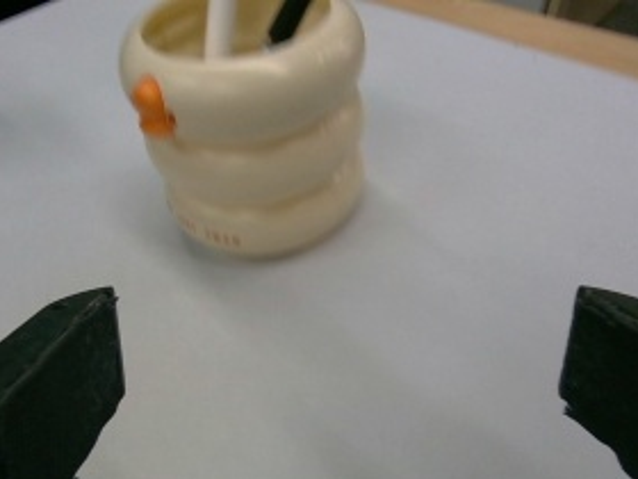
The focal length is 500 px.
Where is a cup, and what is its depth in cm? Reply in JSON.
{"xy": [254, 126], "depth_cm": 17.9}
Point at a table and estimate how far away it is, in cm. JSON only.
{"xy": [497, 229], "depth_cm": 24.4}
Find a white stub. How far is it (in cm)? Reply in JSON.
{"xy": [219, 28], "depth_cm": 20.0}
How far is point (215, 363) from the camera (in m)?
0.210
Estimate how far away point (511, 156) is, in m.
0.277
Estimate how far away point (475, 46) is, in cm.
35.4
